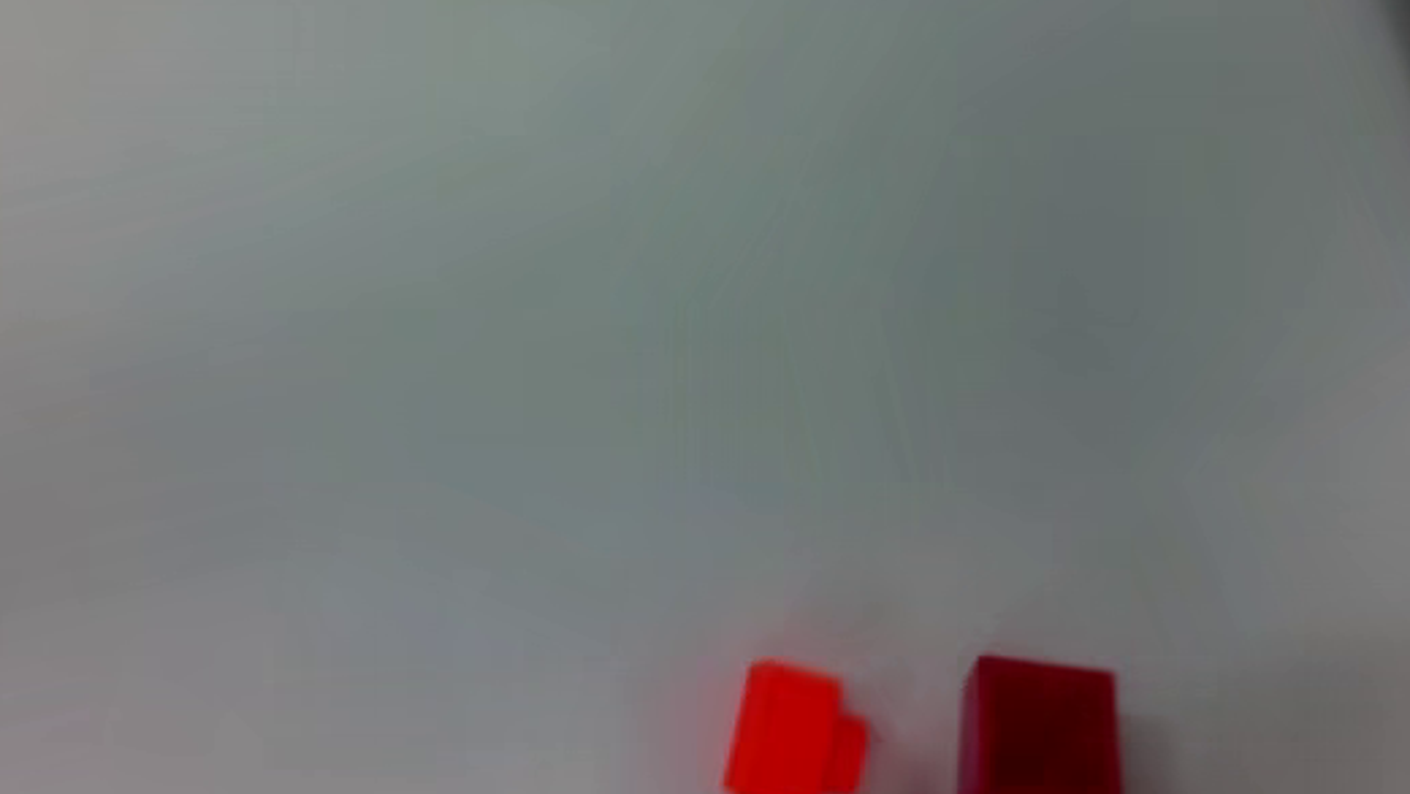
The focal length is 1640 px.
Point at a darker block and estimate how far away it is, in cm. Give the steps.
Pixel: (1042, 757)
Opposite edges: (959, 784), (1121, 793)
Size in the image = √((1121 − 959)² + (793 − 784)²) = 162 px
True size ≈ 1.8 cm
Distance = focal length × true size / size in the image = 1640 × 1.8 / 162 = 18.2 cm
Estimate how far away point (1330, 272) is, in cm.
21.5
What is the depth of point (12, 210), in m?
0.219
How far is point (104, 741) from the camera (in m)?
0.201
